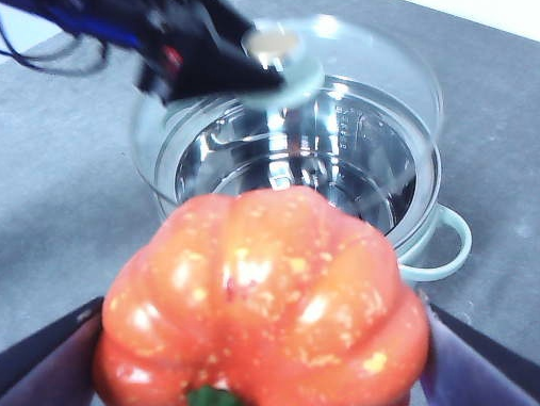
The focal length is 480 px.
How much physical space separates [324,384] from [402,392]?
0.02 meters

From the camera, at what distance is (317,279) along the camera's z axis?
93mm

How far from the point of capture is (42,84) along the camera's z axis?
0.73m

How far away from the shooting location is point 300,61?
372mm

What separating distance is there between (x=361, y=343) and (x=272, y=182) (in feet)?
1.41

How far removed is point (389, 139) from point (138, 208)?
0.29 meters

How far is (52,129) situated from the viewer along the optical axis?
2.177ft

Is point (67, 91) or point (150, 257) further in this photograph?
point (67, 91)

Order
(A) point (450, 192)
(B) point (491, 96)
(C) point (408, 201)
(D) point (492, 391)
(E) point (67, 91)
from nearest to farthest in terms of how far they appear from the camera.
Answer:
1. (D) point (492, 391)
2. (C) point (408, 201)
3. (A) point (450, 192)
4. (B) point (491, 96)
5. (E) point (67, 91)

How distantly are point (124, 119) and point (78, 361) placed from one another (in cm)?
61.4

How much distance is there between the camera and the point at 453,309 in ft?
1.49

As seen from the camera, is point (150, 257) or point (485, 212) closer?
point (150, 257)

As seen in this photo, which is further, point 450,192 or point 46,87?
point 46,87

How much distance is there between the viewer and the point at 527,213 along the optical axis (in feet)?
1.71

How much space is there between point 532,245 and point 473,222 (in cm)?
5.9

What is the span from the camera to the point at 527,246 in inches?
19.46

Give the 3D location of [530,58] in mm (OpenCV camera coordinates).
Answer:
(367, -204, 695)

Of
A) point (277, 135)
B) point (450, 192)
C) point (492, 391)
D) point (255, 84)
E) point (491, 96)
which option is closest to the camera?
point (492, 391)

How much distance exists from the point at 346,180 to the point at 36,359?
1.458ft

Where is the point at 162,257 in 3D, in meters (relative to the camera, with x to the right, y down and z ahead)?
(-0.021, 0.011, 0.094)

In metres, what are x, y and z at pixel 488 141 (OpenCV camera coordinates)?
(0.265, -0.075, 0.594)

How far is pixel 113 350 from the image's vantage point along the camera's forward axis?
9.8 centimetres

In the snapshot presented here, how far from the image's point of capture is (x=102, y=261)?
1.689 ft
